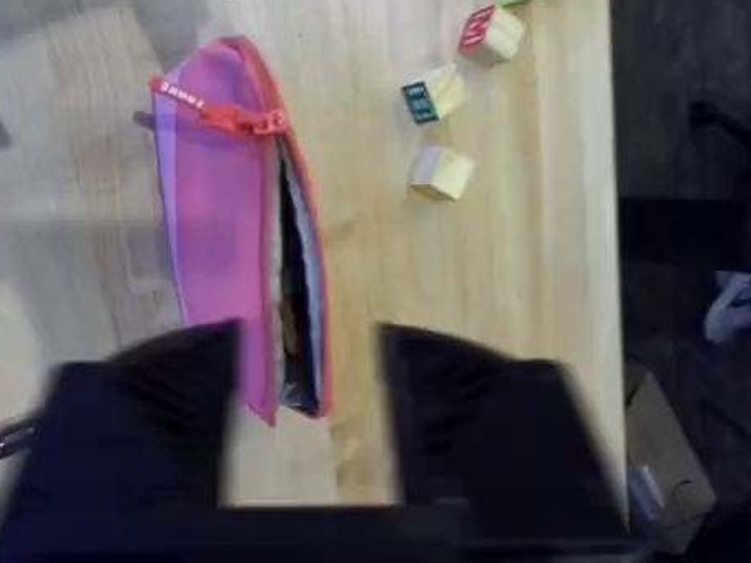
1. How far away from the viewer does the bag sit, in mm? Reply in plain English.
The z-distance from the camera to the bag is 322mm.
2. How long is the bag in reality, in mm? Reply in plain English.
The estimated length of the bag is 219mm.
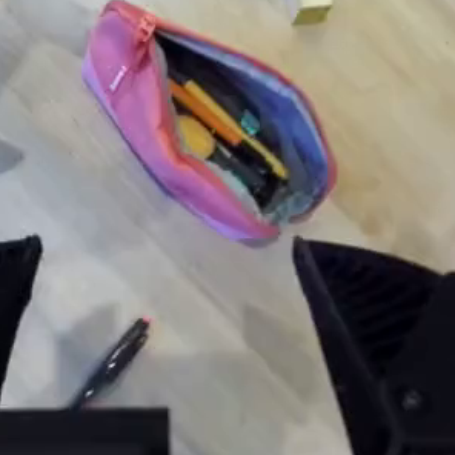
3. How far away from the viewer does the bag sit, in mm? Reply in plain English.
The z-distance from the camera to the bag is 391mm.
